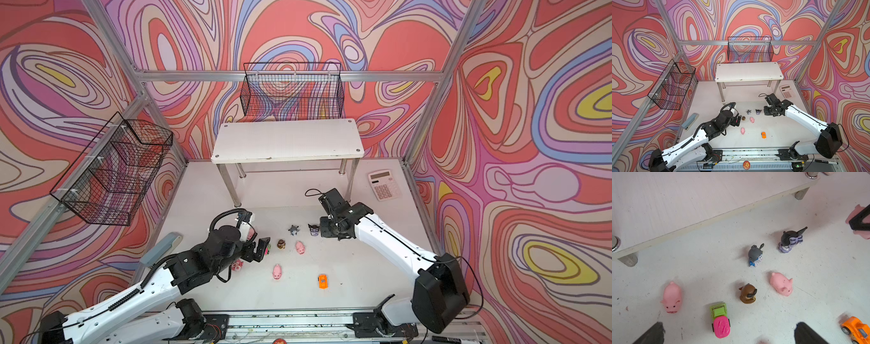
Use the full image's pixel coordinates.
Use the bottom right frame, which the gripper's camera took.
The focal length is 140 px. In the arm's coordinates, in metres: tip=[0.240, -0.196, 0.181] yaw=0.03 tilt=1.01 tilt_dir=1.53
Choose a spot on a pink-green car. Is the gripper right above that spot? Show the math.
Pink-green car: at (720, 321)
Spot straight below the gripper: (719, 335)
Error right in the picture: about 0.001 m
Error up in the picture: about 0.017 m
Picture right, in the arm's axes = (cos(yaw), sin(yaw)) = (cos(0.03), sin(0.03)) = (1.000, 0.030)
Picture up, in the arm's axes = (-sin(yaw), cos(yaw)) = (-0.030, 1.000)
Move = error right * picture right + error up * picture up = 0.001 * (1.000, 0.030) + 0.017 * (-0.030, 1.000) = (0.000, 0.017) m
New position = tip + move = (0.240, -0.196) + (0.000, 0.017) = (0.240, -0.179) m
Distance to move = sqrt(0.000^2 + 0.017^2) = 0.017 m
Lined up (within 0.02 m)? 0.017 < 0.02, so yes
